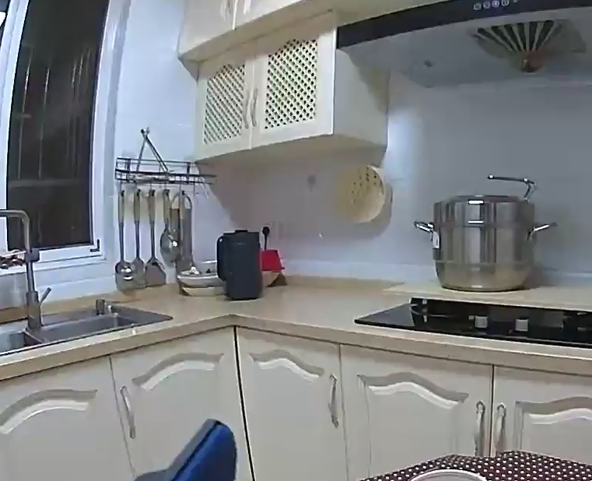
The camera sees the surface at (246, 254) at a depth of 66 in.
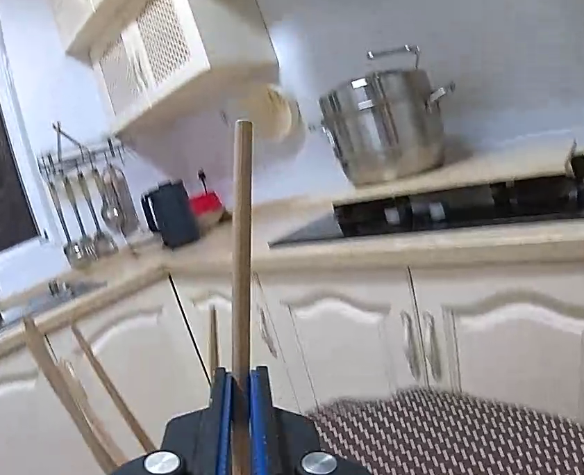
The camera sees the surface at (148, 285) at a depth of 48 in.
